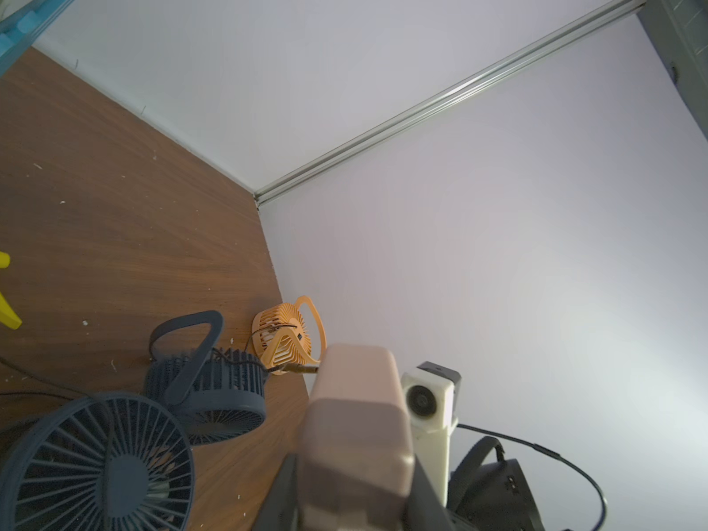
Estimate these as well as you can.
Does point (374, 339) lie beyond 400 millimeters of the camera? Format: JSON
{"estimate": true}
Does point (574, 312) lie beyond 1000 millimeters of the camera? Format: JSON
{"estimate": false}
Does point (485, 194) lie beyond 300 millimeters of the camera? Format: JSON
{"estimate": true}
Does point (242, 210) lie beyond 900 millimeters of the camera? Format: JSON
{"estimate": false}
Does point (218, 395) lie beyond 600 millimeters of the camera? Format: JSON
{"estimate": false}
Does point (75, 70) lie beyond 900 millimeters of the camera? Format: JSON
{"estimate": false}
